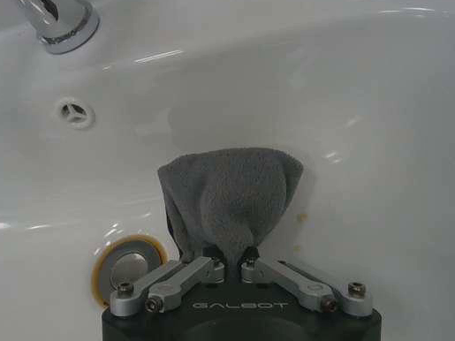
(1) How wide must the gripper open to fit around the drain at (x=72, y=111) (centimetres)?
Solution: 2.8 cm.
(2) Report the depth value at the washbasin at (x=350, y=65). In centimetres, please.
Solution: 20.7 cm.
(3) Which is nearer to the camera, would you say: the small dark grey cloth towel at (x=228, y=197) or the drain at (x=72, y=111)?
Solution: The small dark grey cloth towel.
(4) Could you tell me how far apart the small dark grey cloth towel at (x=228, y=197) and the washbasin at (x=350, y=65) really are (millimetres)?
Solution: 112 mm.
